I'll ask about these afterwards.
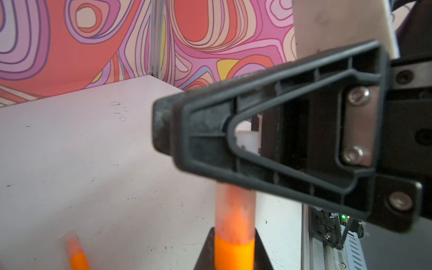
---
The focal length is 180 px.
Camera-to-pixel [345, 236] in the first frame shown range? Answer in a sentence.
The camera is separated from pixel [345, 236] in the first frame shown by 345 mm.
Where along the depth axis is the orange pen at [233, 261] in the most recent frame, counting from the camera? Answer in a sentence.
The camera is separated from the orange pen at [233, 261] in the most recent frame by 63 mm.
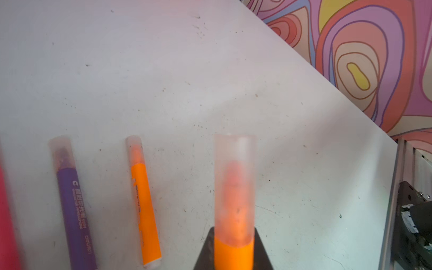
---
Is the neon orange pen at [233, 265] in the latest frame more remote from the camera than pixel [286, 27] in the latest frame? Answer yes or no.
No
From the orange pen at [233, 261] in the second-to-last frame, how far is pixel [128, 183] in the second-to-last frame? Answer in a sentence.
The real-world distance between the orange pen at [233, 261] in the second-to-last frame and pixel [128, 183] in the second-to-last frame is approximately 346 mm.
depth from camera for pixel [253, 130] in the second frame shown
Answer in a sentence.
Seen from the camera, pixel [253, 130] in the second frame shown lies at a depth of 311 mm.
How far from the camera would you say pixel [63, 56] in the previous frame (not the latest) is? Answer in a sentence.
The distance from the camera to pixel [63, 56] in the previous frame (not the latest) comes out to 548 mm.
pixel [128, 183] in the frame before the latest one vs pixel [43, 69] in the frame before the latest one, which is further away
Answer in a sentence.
Comparing how far pixel [128, 183] in the frame before the latest one and pixel [43, 69] in the frame before the latest one are from the camera, the farther is pixel [43, 69] in the frame before the latest one.
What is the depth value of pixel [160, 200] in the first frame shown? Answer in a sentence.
The camera is separated from pixel [160, 200] in the first frame shown by 342 mm.
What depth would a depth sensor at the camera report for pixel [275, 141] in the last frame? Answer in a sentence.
The z-distance from the camera to pixel [275, 141] in the last frame is 311 mm.
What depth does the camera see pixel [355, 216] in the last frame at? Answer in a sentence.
Seen from the camera, pixel [355, 216] in the last frame lies at a depth of 269 mm.
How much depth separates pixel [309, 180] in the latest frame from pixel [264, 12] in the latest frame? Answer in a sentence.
Along the optical axis, pixel [264, 12] in the latest frame is offset behind pixel [309, 180] in the latest frame by 392 mm.
